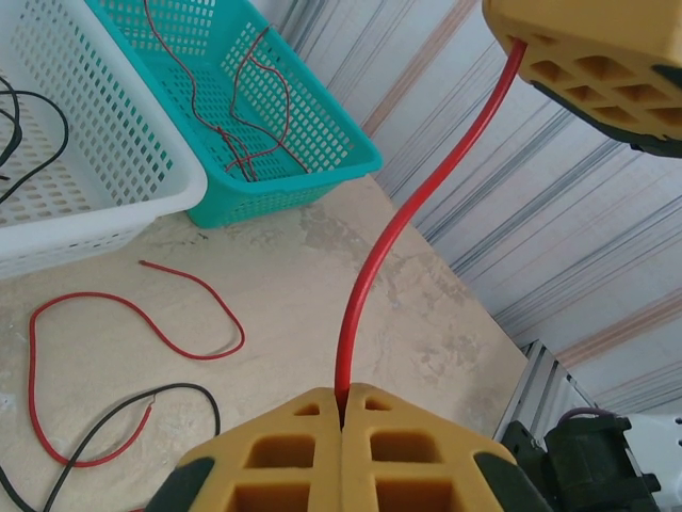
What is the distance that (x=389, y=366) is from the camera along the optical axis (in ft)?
1.545

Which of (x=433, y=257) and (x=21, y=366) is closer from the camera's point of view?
(x=21, y=366)

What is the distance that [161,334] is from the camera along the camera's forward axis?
342 mm

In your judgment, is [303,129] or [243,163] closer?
[243,163]

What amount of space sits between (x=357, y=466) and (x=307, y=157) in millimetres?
544

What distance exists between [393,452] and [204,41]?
66.3cm

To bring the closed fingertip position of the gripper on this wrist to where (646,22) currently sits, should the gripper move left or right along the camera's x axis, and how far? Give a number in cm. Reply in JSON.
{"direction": "right", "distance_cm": 5.6}

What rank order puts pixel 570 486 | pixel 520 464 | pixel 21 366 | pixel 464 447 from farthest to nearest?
pixel 520 464
pixel 570 486
pixel 21 366
pixel 464 447

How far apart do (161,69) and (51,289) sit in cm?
36.8

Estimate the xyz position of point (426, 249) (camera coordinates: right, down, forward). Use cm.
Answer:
(14.6, -0.7, 67.3)

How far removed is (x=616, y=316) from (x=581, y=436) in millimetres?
333

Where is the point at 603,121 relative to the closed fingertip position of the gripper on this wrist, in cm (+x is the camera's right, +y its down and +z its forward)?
(7.4, -7.1, 2.1)

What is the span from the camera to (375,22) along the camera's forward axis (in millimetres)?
707

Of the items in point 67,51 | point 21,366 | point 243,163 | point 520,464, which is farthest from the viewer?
point 243,163

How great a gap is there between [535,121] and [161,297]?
566 mm

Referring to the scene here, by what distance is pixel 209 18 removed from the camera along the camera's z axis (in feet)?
1.919

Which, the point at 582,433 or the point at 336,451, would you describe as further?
the point at 582,433

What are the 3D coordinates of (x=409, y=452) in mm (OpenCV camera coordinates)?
(13, 35, 73)

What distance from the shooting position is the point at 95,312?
1.071ft

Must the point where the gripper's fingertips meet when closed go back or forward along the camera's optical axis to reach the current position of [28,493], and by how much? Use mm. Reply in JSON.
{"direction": "forward", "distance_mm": 150}

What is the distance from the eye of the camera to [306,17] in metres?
0.772

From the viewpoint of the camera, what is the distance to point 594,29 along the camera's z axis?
3.18 inches

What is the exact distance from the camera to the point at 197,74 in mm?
598

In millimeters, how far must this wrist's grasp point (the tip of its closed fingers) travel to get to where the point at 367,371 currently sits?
368

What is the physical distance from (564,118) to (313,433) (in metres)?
0.656

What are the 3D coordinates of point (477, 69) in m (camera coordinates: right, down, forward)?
(0.218, -0.283, 0.638)

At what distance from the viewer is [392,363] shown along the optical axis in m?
0.476
